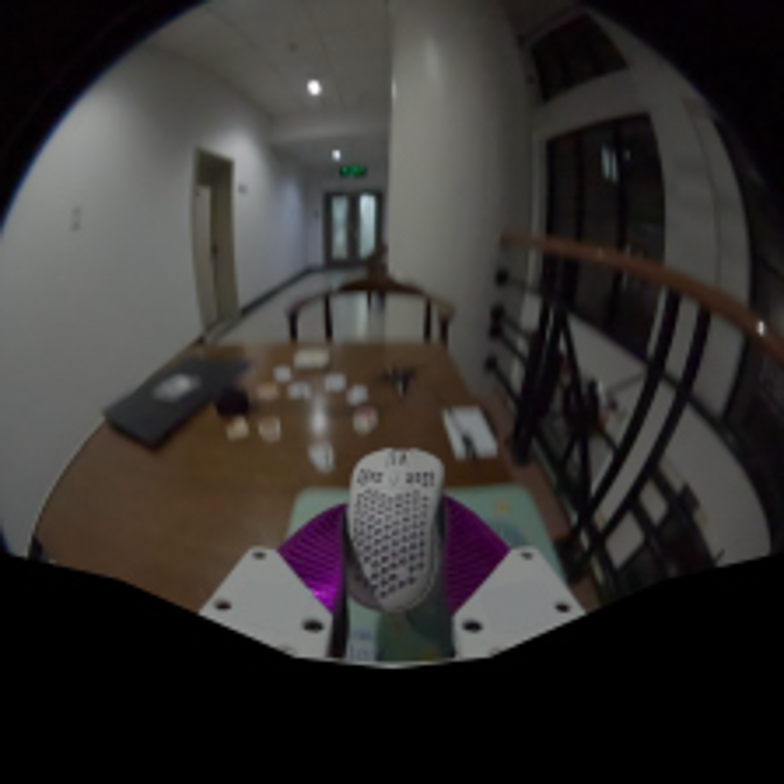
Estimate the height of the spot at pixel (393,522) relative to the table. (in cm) 15.5 cm
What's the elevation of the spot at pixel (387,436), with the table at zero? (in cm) 0.0 cm
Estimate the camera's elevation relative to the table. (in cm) 26.7 cm
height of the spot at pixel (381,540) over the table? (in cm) 14.9 cm
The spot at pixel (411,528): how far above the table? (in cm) 15.4 cm
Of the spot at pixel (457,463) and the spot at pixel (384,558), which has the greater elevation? the spot at pixel (384,558)
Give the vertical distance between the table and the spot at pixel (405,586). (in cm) 13.4 cm
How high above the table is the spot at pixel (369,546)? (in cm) 14.7 cm
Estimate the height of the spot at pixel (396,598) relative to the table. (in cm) 12.8 cm
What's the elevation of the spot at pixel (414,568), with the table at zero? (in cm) 14.1 cm
